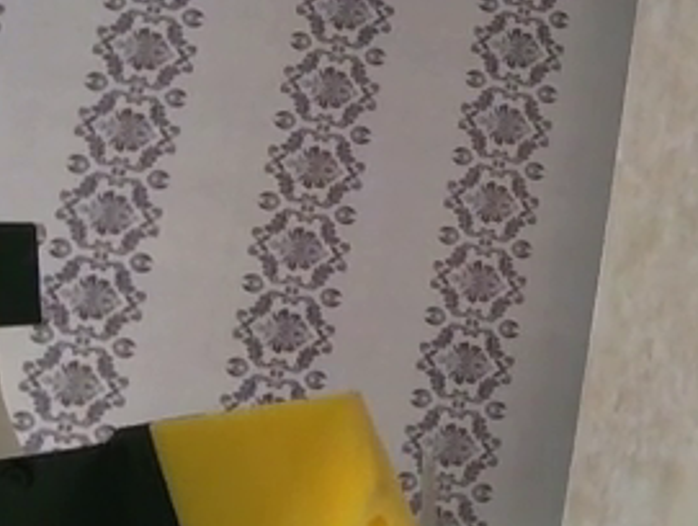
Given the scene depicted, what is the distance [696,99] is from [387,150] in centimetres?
24.7

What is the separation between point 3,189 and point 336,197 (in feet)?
0.751

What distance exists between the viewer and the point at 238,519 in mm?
173

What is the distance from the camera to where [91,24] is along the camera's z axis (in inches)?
28.64

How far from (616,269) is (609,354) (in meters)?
0.056

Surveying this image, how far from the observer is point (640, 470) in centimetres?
55.3

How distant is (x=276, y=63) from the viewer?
2.423 ft

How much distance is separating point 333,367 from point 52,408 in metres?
0.193

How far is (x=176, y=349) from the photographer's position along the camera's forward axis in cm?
71.8

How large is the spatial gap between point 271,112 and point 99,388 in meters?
0.227

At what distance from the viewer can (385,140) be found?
742mm

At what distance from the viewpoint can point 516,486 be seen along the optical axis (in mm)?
728

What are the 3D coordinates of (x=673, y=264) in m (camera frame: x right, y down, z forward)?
(0.182, 0.001, 0.556)

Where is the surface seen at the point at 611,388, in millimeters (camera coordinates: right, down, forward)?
(163, 77, 621)

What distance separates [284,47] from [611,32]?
247mm

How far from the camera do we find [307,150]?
0.736 metres

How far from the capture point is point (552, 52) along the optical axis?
0.757 meters

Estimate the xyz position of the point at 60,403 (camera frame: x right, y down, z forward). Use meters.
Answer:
(-0.195, 0.095, 0.708)
